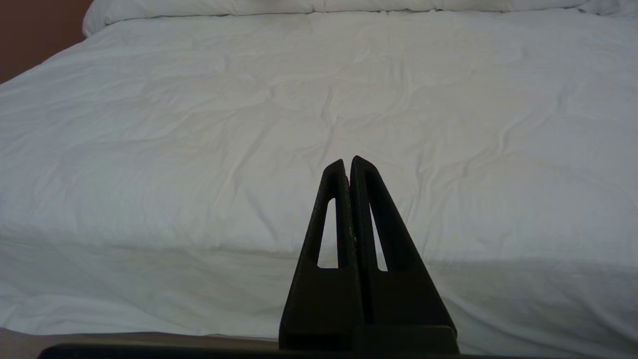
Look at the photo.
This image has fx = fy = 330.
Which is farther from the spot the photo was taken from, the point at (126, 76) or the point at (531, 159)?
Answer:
the point at (126, 76)
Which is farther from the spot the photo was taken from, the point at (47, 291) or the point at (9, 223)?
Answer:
the point at (47, 291)
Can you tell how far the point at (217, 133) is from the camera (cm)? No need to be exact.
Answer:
around 58 cm
